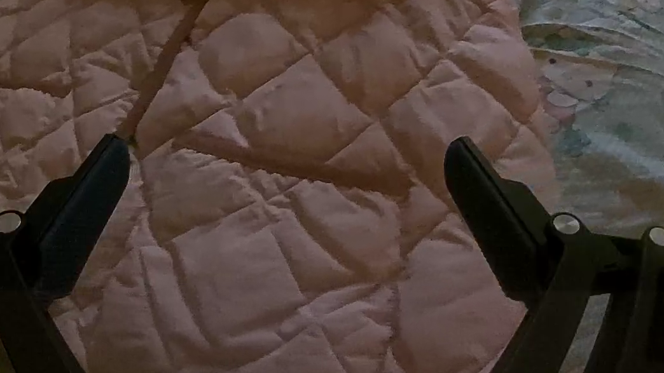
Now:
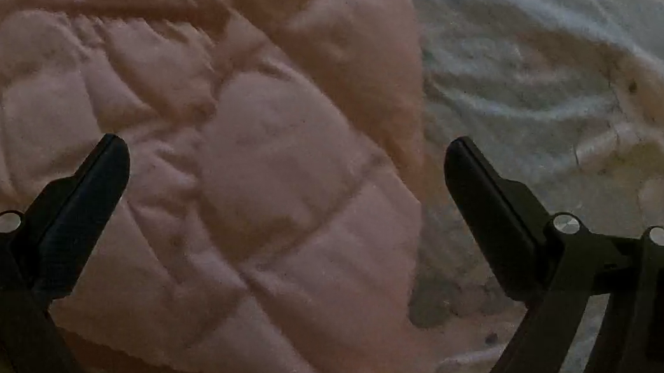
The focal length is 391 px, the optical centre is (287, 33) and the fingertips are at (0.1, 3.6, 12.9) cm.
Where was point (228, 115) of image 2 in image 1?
[419, 277]
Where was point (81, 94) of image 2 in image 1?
[276, 257]
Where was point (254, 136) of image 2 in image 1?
[442, 294]
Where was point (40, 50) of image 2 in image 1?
[217, 203]
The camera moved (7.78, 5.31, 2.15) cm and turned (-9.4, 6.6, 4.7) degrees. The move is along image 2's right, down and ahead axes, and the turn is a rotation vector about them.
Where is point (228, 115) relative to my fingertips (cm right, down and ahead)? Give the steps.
In image 1: (419, 277)
Lens distortion: too large to triangulate
Depth ≈ 15.4 cm
Right of the camera = (x - centre x) * depth / focal length = (228 - 287) * 15.4 / 391 = -2.3 cm
Down from the camera = (y - centre y) * depth / focal length = (115 - 33) * 15.4 / 391 = 3.2 cm
From the fingertips = (right, down, depth) - fingertips = (-2.3, 3.2, 15.4) - (0.1, 3.6, 12.9) = (-2.4, -0.4, 2.5) cm
If I closed now, would that point be between the fingertips? no
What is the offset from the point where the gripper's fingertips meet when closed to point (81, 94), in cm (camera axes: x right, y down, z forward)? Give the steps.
In image 1: (276, 257)
Lens distortion: too large to triangulate
Depth ≈ 16.2 cm
Right of the camera ≈ -9.6 cm
Down from the camera ≈ 2.8 cm
From the fingertips = (right, down, depth) - fingertips = (-9.6, 2.8, 16.2) - (0.1, 3.6, 12.9) = (-9.7, -0.8, 3.3) cm
If I closed now, would that point be between the fingertips? no
